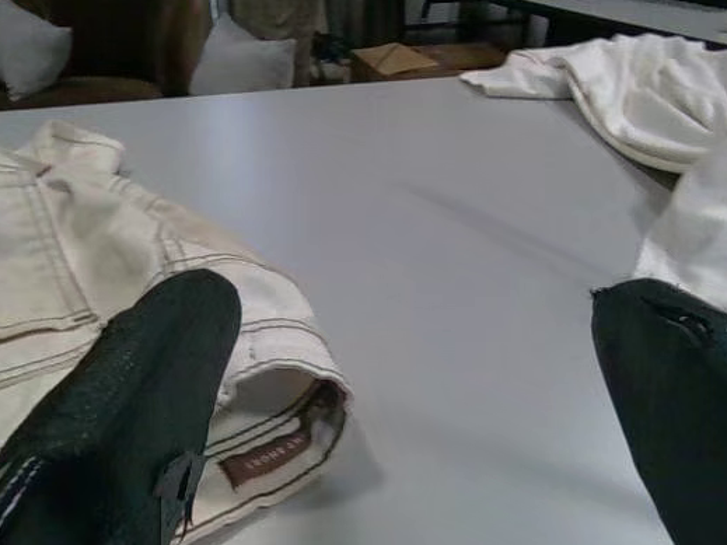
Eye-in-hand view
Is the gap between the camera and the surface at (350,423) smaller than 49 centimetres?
Yes.
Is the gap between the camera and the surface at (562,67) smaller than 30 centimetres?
No.
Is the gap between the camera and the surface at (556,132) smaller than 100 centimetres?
Yes.
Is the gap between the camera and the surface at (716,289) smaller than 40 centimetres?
Yes.
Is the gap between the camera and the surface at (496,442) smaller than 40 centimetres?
Yes.
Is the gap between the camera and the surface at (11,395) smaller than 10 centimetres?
No.
